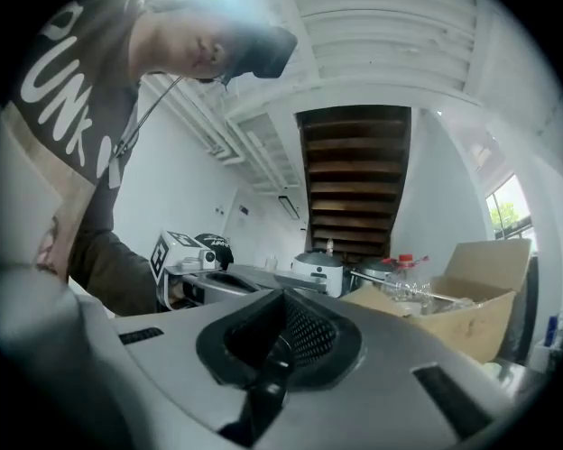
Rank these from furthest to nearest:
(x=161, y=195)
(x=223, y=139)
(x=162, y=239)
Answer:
(x=223, y=139), (x=161, y=195), (x=162, y=239)

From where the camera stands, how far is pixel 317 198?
6.427ft

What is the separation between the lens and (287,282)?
1.839 ft

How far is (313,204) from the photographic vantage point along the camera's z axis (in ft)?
6.498

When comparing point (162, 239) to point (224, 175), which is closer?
point (162, 239)

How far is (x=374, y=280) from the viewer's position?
71.9cm

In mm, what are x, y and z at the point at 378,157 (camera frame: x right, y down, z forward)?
(1139, -794, 1300)

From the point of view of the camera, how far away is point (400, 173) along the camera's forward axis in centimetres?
122.8

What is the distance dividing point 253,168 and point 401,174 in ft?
7.076

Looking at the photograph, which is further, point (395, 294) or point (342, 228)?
point (342, 228)

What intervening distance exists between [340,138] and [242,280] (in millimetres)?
1778

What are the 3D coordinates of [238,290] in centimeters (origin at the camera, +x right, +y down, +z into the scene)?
(-5.0, 7.7, 14.8)

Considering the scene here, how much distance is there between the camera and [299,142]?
1.527m

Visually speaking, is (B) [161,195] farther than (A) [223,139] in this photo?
No

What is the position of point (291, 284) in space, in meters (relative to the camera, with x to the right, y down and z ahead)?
(0.044, 0.253, 0.552)

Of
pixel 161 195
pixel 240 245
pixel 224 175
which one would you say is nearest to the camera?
pixel 161 195

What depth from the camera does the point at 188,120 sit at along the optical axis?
4.272 ft

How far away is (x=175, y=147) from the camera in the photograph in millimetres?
1342

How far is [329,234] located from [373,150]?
1.367m

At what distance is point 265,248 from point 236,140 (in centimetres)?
224.8

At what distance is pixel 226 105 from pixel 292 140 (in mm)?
974

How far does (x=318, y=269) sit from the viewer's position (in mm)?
1240

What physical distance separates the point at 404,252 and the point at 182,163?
313.6 centimetres
